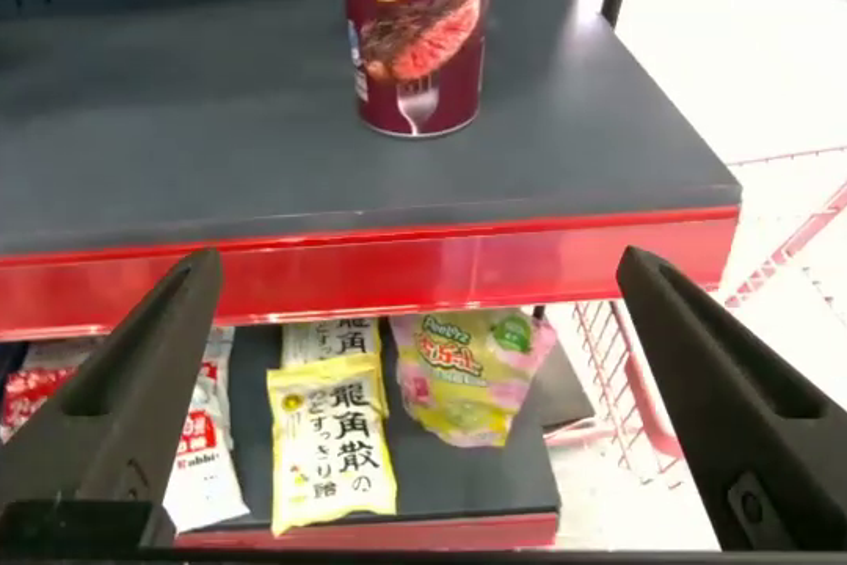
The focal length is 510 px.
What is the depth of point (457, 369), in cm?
56.0
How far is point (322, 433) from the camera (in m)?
0.57
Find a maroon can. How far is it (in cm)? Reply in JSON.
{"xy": [416, 38], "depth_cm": 26.4}
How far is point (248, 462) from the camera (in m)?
0.57
